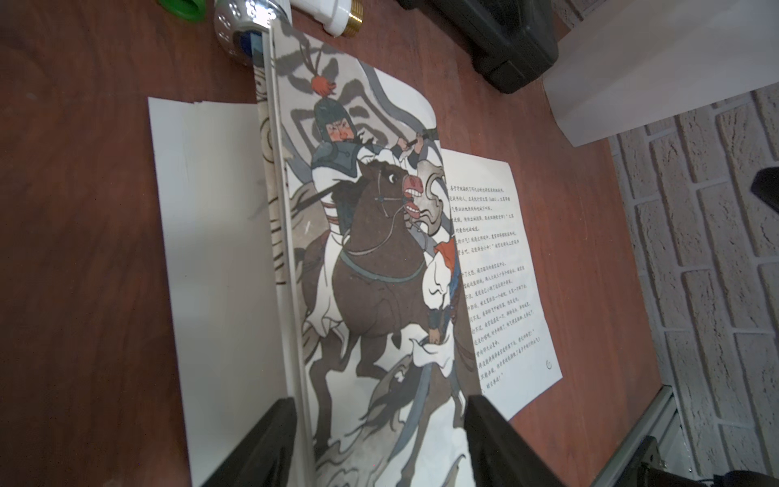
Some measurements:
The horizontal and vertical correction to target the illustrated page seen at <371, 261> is 0.3 inches to the left and 0.8 inches up.
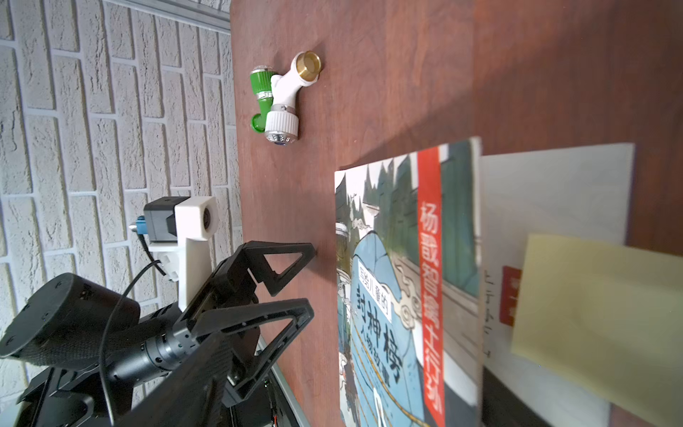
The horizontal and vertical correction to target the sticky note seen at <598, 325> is 3.7 inches to the right and 0.6 inches up.
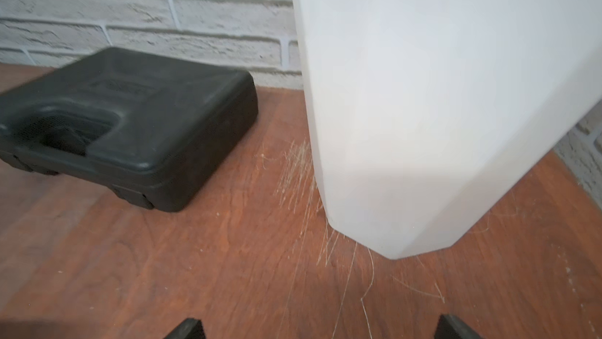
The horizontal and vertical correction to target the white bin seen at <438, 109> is 1.9 inches to the right and 2.8 inches up.
